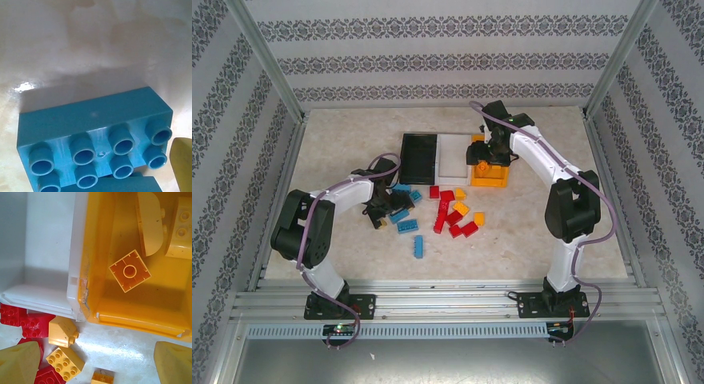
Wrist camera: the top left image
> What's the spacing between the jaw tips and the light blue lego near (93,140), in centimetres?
About 1.8 centimetres from the light blue lego near (93,140).
